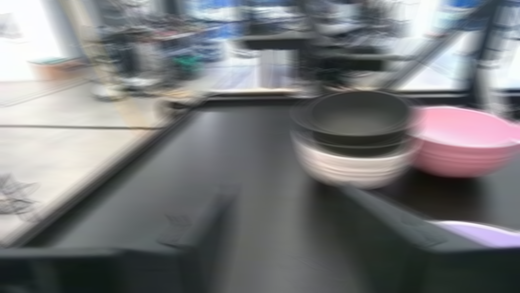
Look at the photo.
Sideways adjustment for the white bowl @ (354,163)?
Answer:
Right 9.6 centimeters
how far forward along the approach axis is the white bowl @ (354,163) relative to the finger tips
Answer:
~18.3 centimeters
